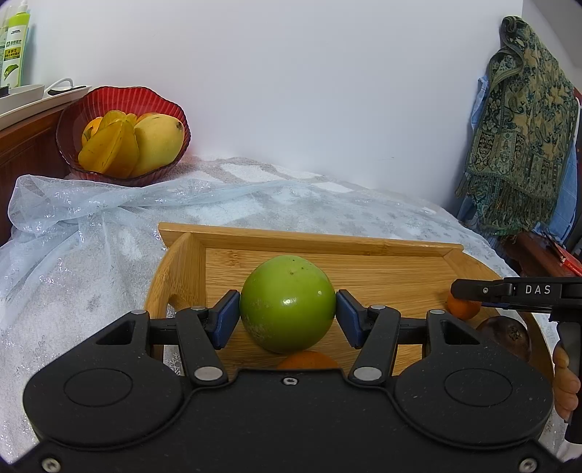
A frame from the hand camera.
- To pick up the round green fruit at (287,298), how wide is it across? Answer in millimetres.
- around 51 mm
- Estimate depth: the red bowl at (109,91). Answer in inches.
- around 13.3 in
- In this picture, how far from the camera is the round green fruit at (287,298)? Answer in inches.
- around 5.0 in
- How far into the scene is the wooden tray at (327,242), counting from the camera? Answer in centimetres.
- around 25.9 cm
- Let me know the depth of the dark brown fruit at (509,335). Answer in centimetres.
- around 15.3 cm
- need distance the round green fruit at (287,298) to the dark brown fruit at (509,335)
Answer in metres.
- around 0.190 m
